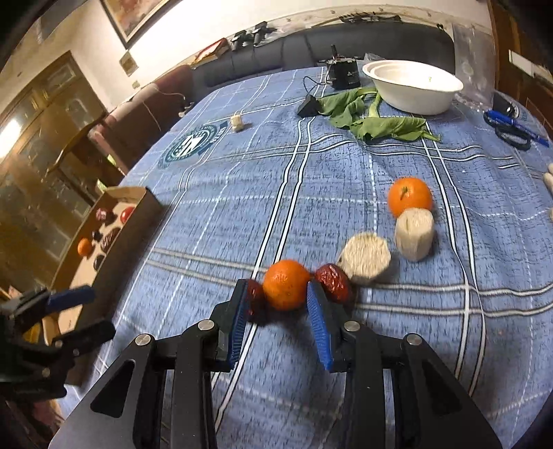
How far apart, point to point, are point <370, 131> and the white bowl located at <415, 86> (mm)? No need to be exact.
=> 84
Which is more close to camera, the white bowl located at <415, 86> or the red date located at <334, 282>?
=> red date
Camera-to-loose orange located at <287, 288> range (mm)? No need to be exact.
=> 115
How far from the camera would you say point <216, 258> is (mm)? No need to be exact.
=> 175
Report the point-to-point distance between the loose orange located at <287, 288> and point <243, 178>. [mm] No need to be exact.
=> 146
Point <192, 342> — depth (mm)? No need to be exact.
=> 66
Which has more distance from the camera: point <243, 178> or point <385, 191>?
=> point <243, 178>
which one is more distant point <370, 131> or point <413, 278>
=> point <370, 131>
